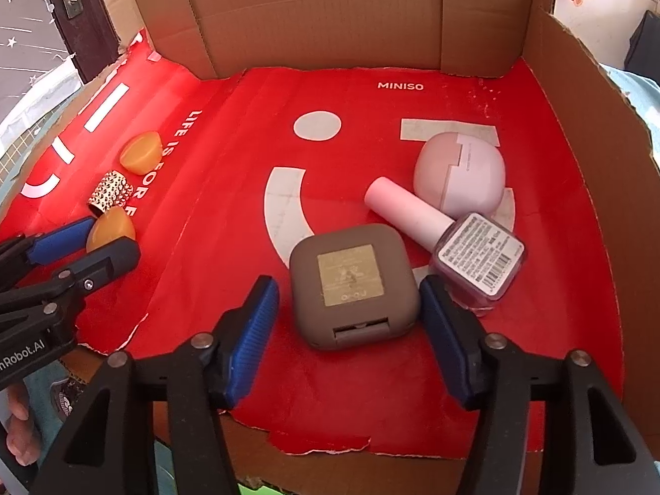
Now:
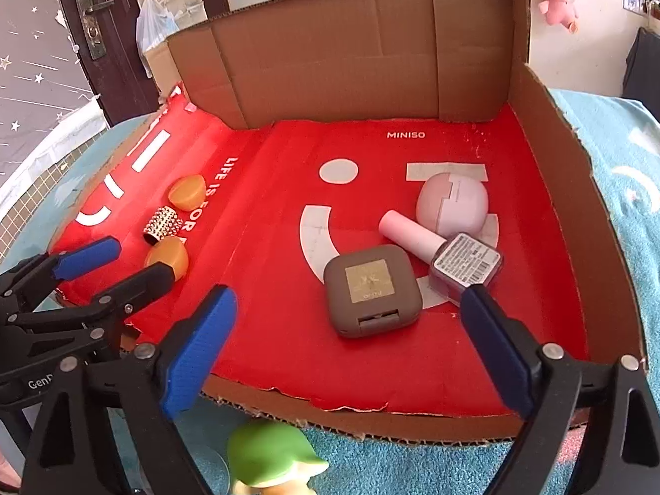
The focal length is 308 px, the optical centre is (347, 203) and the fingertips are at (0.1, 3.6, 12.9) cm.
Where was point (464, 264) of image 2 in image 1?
[478, 256]
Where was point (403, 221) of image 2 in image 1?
[397, 192]
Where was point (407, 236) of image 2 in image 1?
[402, 213]
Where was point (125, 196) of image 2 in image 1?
[75, 161]
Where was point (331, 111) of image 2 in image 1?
[312, 57]
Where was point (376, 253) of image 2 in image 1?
[361, 235]
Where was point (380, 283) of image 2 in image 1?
[364, 280]
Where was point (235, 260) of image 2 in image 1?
[185, 236]
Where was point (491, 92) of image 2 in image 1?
[504, 44]
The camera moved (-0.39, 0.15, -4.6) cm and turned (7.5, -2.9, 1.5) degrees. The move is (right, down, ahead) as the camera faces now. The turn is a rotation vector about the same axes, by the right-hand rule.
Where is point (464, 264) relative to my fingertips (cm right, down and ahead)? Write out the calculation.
Match in image 1: (478, 256)
Lens distortion: small
Without the rotation = (478, 256) rotated by (-7.5, 2.9, -1.5) degrees = (503, 297)
Shift in x = 503 − 464 = 39 px
Pixels from centre = 503 − 347 = 156 px
Depth = (focal length × move right − pixels from centre × move ahead) / shift = (308 × (-0.39) − 156 × (-4.6)) / 39 = (-120.12 − (-717.6)) / 39 = 597.48 / 39 = 15.3 cm
Right of the camera ≈ 6.2 cm
Down from the camera ≈ 3.2 cm
Offset = (right, down, depth) − fingertips = (6.2, 3.2, 15.3) − (0.1, 3.6, 12.9) = (6.1, -0.4, 2.4) cm
If I closed now, would that point be between the fingertips? no
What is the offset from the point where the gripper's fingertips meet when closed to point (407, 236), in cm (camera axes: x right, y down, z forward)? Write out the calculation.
Match in image 1: (402, 213)
Lens distortion: small
Without the rotation = (402, 213) rotated by (-7.5, 2.9, -1.5) degrees = (420, 252)
Shift in y = 252 − 236 = 16 px
Pixels from centre = 252 − 203 = 49 px
Depth = (focal length × move down − pixels from centre × move ahead) / shift = (308 × 0.15 − 49 × (-4.6)) / 16 = (46.2 − (-225.4)) / 16 = 271.6 / 16 = 17.0 cm
Right of the camera = (x − centre x) × depth / focal length = (407 − 347) × 17.0 / 308 = 3.3 cm
Down from the camera = (y − centre y) × depth / focal length = (236 − 203) × 17.0 / 308 = 1.8 cm
Offset = (right, down, depth) − fingertips = (3.3, 1.8, 17.0) − (0.1, 3.6, 12.9) = (3.2, -1.8, 4.1) cm
If I closed now, would that point be between the fingertips? no
